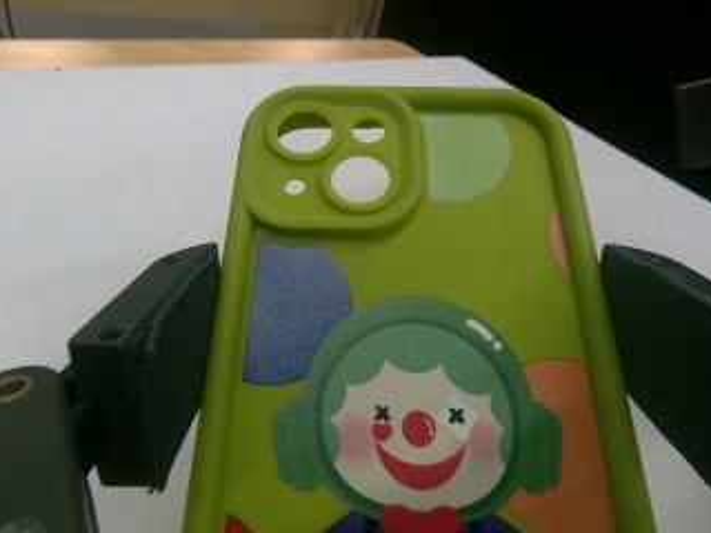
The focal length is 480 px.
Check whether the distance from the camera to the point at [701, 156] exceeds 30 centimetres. No
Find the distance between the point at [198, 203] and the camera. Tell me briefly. Maybe 24.0 centimetres.
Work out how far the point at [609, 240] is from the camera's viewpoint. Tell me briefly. 30.6 centimetres from the camera.
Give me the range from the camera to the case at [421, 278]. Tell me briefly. It's roughly 8.8 centimetres from the lens.
